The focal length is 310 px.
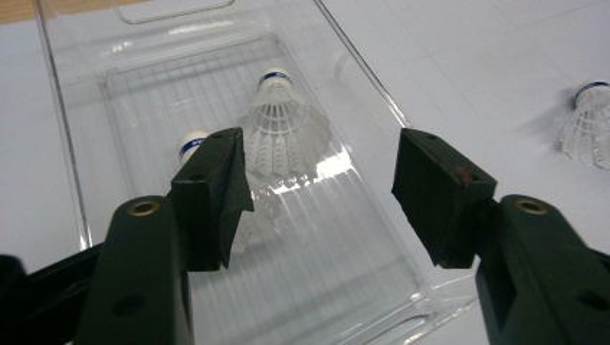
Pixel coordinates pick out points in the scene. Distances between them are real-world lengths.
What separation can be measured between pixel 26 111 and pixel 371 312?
27.6 cm

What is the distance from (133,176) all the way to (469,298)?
0.234m

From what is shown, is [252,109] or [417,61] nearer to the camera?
[252,109]

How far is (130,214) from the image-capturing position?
7.3 cm

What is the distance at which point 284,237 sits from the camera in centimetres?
20.1

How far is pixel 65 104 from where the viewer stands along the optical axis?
230mm

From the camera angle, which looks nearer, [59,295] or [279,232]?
[59,295]

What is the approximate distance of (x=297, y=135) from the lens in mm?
226

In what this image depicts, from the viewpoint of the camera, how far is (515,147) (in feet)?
0.846

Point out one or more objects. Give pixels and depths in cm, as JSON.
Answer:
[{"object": "tray", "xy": [65, 122], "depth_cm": 21.3}]

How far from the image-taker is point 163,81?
0.819 feet

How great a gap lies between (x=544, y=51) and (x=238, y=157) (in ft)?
1.201

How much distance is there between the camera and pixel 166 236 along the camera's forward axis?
67mm

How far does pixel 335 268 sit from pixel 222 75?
17.7cm

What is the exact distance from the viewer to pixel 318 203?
215 mm

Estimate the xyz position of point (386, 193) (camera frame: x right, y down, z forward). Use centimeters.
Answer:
(5.8, 1.5, 22.5)

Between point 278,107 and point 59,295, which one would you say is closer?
point 59,295

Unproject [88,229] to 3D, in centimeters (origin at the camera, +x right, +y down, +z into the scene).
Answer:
(-13.4, 3.5, 19.1)
